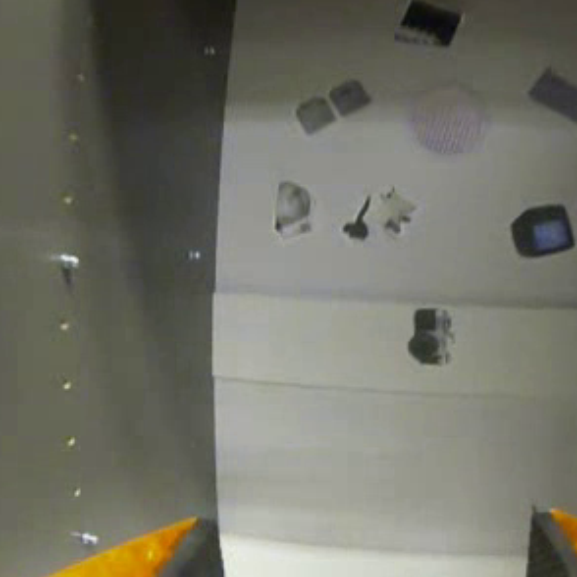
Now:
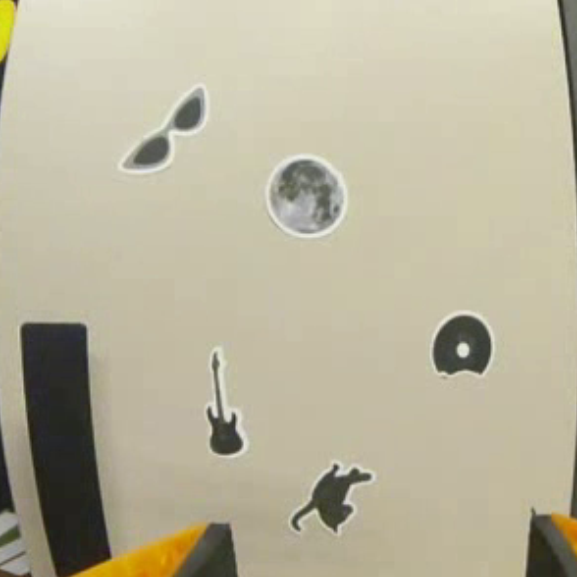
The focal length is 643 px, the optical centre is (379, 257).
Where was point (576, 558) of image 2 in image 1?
on the gripper
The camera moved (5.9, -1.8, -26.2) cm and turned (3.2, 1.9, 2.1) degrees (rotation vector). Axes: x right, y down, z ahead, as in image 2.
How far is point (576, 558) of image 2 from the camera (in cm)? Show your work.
Same point in image 1: it moves with the camera, so can't triangulate
Estimated depth ≈ 12.2 cm
